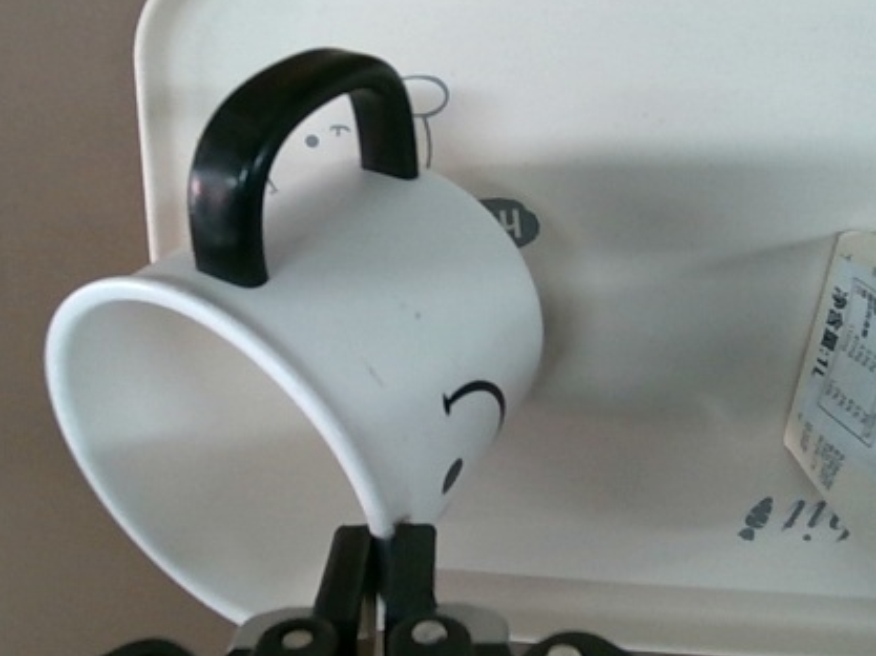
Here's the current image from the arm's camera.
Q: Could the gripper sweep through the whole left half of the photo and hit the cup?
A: yes
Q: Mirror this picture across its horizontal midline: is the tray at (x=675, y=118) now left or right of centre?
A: right
